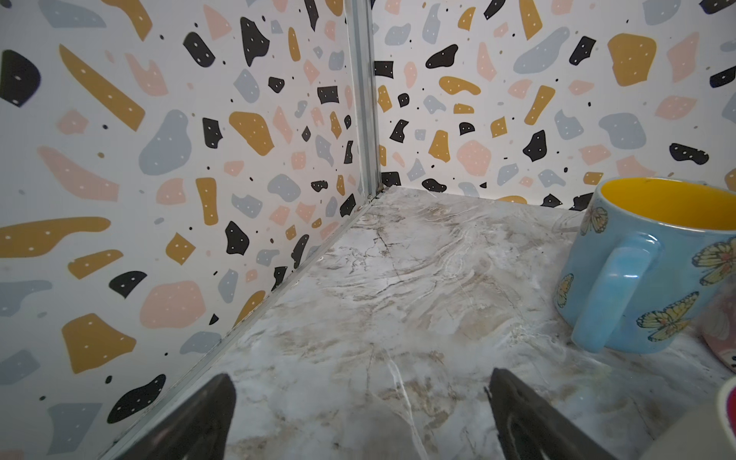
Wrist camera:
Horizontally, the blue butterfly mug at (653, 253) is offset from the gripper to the right.
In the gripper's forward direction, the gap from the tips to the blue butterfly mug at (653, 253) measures 7.8 centimeters.
